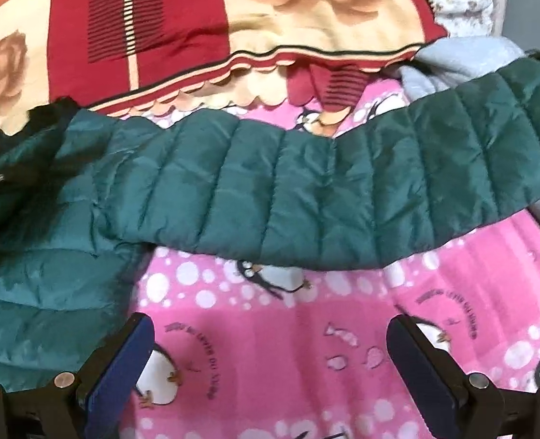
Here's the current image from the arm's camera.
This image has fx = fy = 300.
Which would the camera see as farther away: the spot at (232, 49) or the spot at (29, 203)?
the spot at (232, 49)

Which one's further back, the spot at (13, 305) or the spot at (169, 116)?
the spot at (169, 116)

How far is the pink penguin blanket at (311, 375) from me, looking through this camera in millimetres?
155 millimeters

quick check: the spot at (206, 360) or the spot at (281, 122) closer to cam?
the spot at (206, 360)

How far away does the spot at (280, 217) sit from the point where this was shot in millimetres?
222 millimeters

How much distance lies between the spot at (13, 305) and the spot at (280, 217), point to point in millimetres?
210 millimeters

